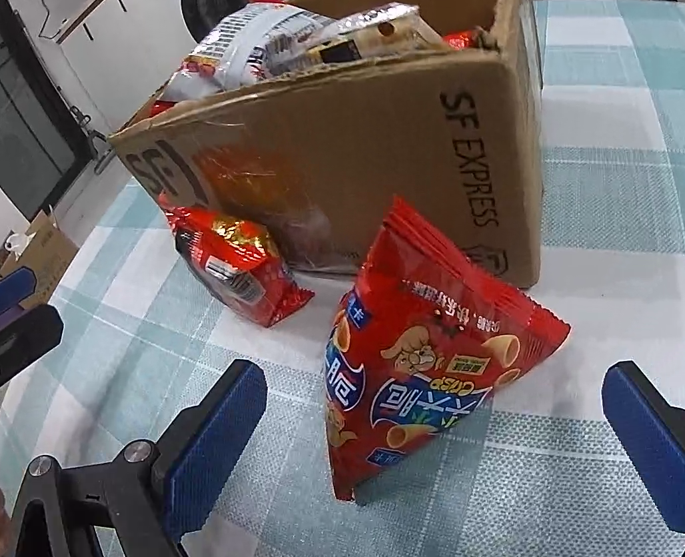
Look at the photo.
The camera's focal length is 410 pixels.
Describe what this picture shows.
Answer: A gripper with blue pads reaches over a checked tablecloth towards two red snack packets, with a cardboard box full of more packets behind them.
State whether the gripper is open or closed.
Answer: It is open.
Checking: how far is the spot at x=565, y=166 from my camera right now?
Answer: 18.4 cm
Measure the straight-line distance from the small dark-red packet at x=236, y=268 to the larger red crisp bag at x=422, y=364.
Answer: 8.5 cm
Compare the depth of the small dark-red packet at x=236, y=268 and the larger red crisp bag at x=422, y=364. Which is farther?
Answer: The small dark-red packet
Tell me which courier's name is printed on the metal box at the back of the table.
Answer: The box is cardboard, not metal, and it is printed with SF Express.
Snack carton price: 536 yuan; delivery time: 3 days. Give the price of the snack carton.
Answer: The snack carton costs 536 yuan.
